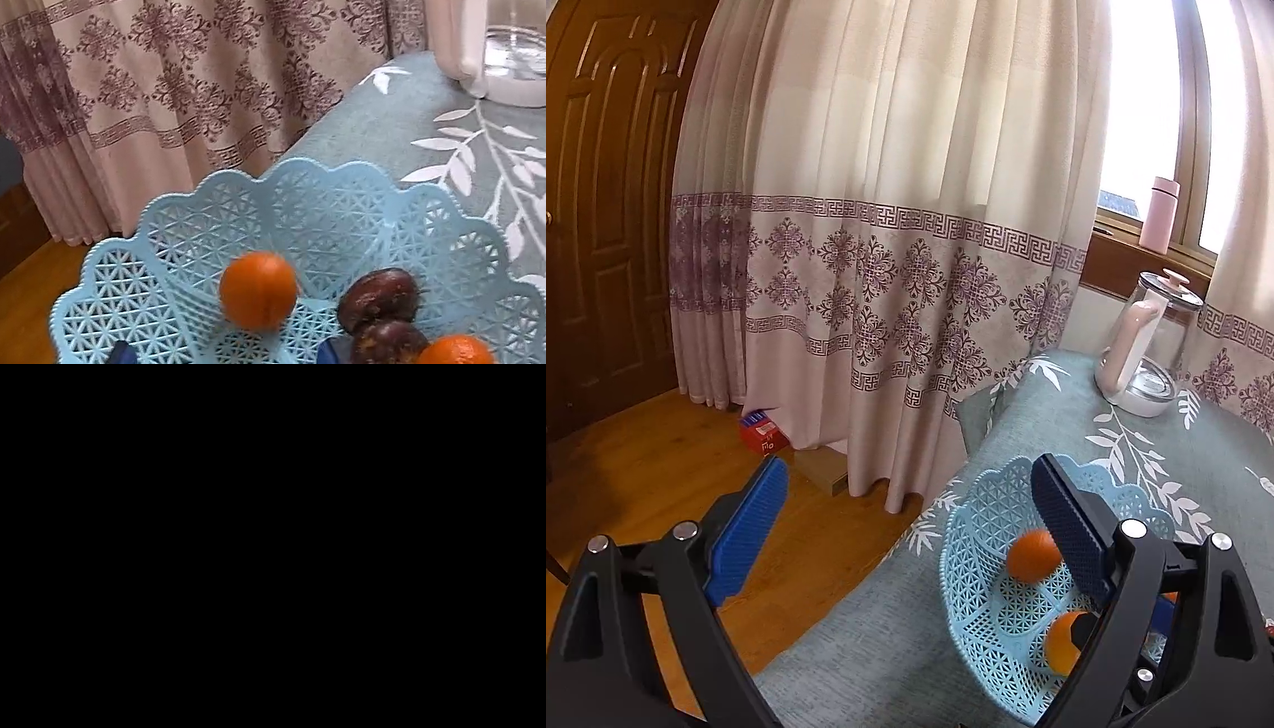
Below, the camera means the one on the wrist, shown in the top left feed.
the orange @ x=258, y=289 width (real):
4.0 centimetres
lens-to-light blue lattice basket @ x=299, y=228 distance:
24.0 centimetres
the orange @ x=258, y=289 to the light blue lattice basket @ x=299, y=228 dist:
5.5 centimetres
